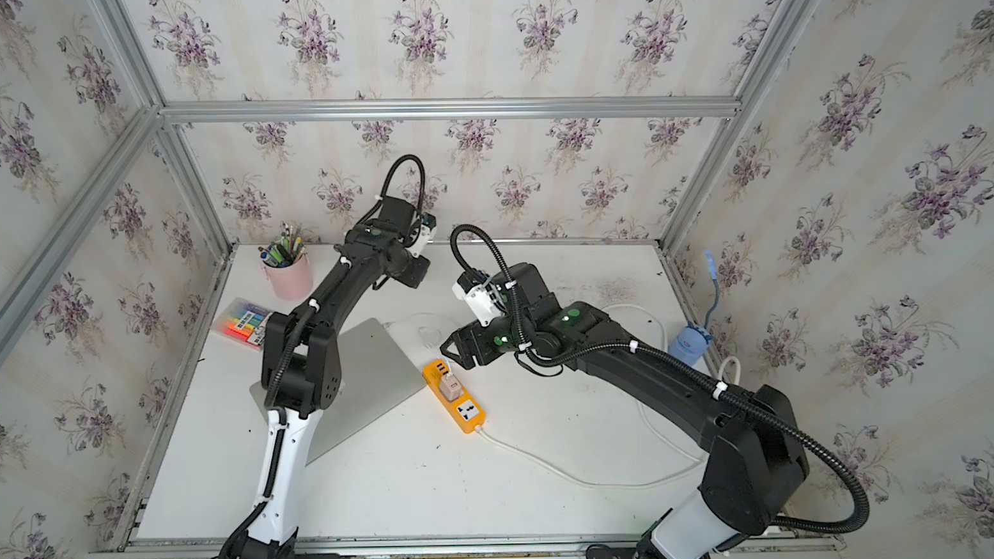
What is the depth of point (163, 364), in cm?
95.9
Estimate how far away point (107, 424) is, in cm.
82.1
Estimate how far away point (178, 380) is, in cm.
101.9
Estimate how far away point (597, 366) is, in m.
0.562
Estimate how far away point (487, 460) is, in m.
0.866
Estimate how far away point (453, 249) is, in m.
0.694
